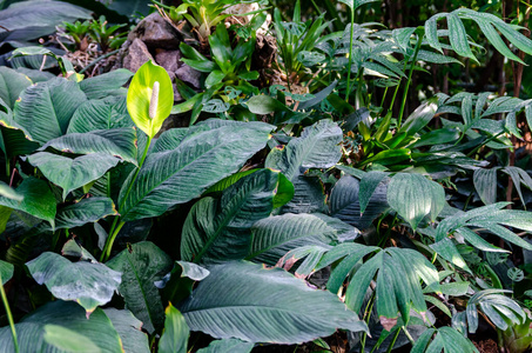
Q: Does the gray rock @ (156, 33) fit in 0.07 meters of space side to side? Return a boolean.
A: false
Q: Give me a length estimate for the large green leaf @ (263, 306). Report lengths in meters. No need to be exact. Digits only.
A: 0.4
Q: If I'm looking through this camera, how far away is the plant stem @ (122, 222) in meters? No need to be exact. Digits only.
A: 1.4
